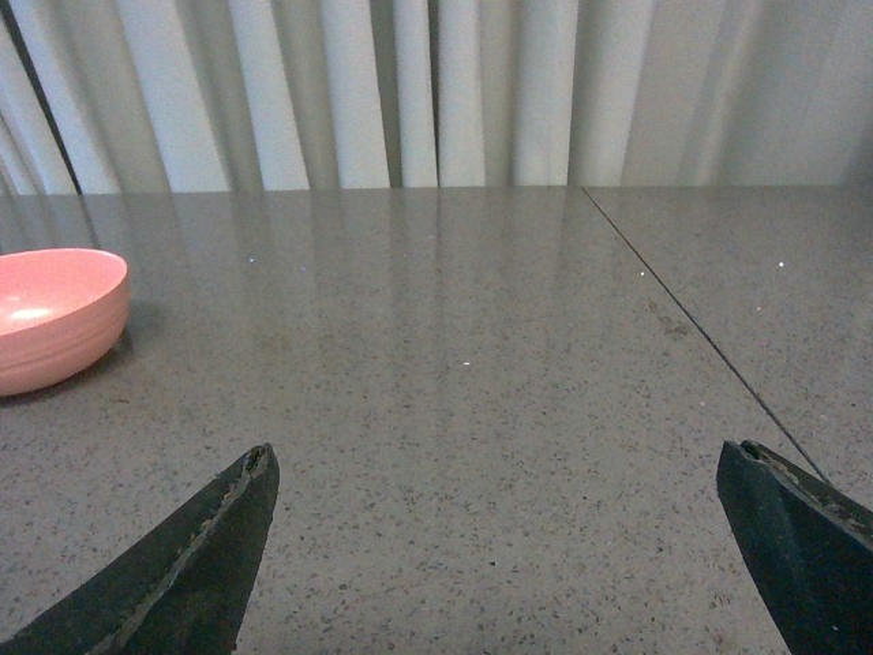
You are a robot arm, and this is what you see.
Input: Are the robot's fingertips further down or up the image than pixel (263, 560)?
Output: up
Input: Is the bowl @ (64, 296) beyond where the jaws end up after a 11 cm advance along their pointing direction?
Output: yes
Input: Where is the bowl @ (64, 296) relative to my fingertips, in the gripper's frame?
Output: left 27.8 cm, down 10.2 cm and forward 27.4 cm
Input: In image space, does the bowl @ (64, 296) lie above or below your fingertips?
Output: above
